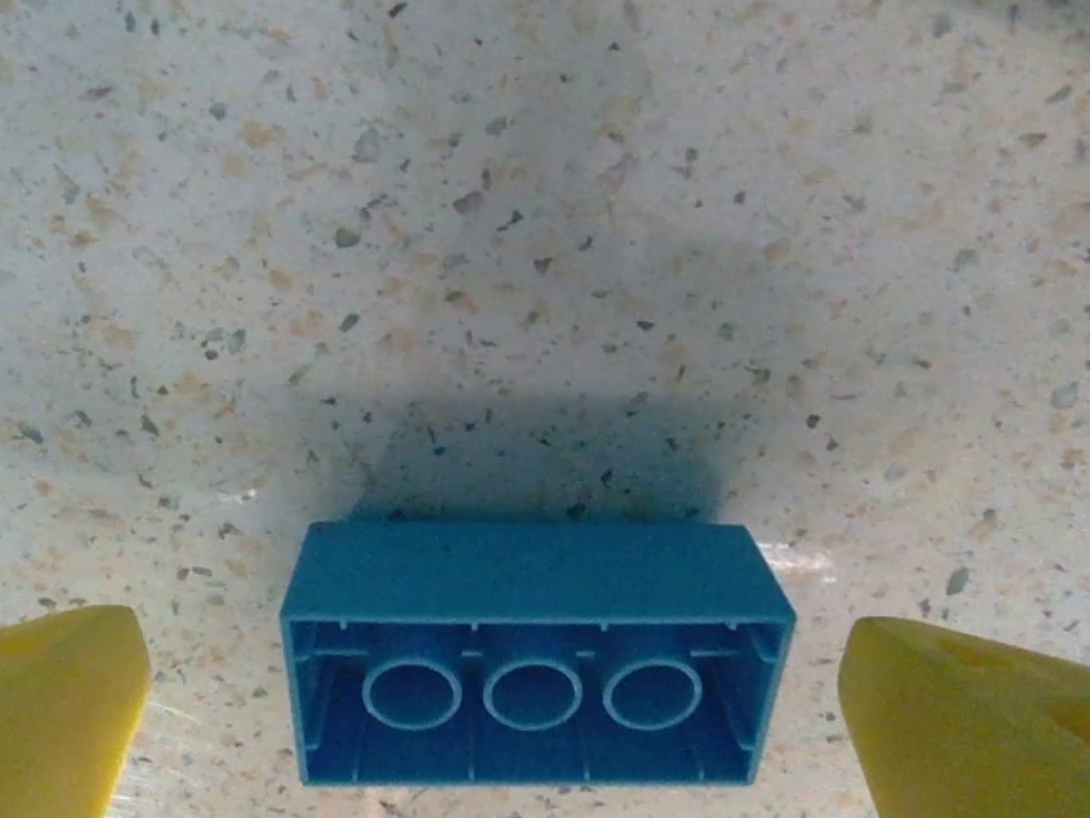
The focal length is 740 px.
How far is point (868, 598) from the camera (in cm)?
12.0
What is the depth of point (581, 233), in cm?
9.5
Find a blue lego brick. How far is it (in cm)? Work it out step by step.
Location: (478, 653)
Edges: (286, 653), (786, 653)
Apparent size = 786 - 286 = 500 px
Actual size ~ 6.3 cm
Distance from the camera = focal length * actual size / apparent size = 740 * 6.3 / 500 = 9.3 cm
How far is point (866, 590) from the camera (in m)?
0.12
